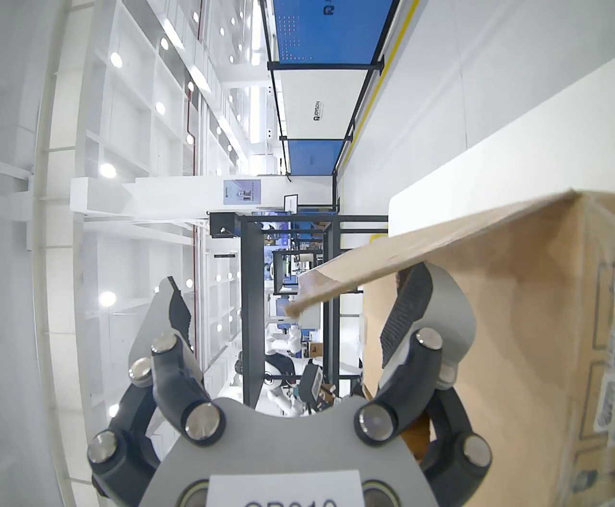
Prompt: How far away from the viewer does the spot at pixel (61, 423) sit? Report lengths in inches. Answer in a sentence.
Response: From the lens, the spot at pixel (61, 423) is about 106.0 in away.

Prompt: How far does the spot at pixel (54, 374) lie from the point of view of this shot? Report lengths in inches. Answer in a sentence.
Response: The estimated depth of the spot at pixel (54, 374) from the camera is 106.2 in.

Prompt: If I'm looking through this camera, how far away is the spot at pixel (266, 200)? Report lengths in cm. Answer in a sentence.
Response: Seen from the camera, the spot at pixel (266, 200) lies at a depth of 331.9 cm.

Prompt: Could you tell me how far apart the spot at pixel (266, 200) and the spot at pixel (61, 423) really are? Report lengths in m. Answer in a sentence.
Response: The actual distance between the spot at pixel (266, 200) and the spot at pixel (61, 423) is close to 3.960 m.

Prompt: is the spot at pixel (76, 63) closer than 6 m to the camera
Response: Yes

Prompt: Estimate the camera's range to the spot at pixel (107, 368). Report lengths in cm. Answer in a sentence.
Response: Relative to the camera, the spot at pixel (107, 368) sits at a depth of 343.7 cm.

